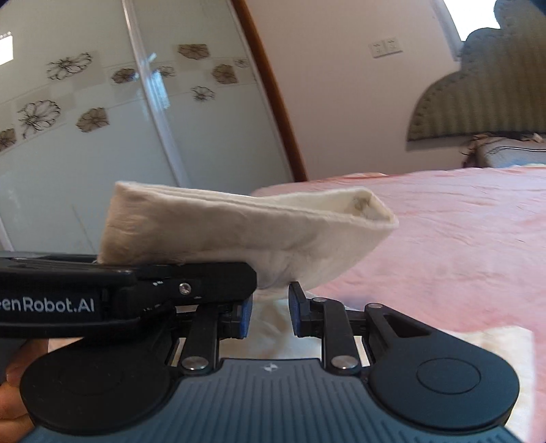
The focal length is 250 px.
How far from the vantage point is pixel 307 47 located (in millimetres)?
1240

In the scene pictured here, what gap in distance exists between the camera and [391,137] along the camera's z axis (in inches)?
48.31

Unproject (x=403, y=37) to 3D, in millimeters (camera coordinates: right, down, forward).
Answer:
(680, -993, 903)

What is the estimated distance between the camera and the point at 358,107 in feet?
4.141

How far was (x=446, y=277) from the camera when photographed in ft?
0.820

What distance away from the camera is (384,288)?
0.283 meters

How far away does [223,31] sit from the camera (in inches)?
48.11

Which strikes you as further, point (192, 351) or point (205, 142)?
point (205, 142)

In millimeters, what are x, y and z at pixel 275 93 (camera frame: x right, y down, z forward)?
(22, -902, 1508)

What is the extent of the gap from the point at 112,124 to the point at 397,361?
1111 mm

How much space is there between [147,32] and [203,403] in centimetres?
143.7

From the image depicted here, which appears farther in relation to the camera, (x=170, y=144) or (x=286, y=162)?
(x=286, y=162)

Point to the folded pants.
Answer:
(238, 224)

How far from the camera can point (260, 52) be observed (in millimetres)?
1397

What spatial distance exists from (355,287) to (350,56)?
1364 millimetres

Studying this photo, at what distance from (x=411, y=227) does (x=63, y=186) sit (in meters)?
1.026

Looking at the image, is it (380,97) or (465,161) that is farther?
(380,97)

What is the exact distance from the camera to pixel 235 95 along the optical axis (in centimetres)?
133.3
